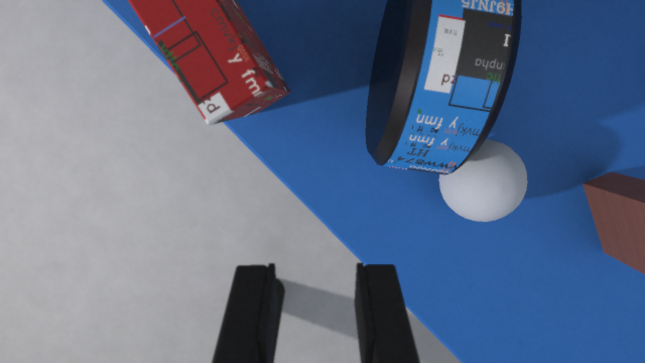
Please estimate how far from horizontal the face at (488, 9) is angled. approx. 18°
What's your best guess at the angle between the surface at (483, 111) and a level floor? approx. 22°
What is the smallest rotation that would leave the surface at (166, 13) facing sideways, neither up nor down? approx. 90°
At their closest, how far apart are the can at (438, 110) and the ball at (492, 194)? approx. 0.8 cm
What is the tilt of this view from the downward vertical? approx. 11°
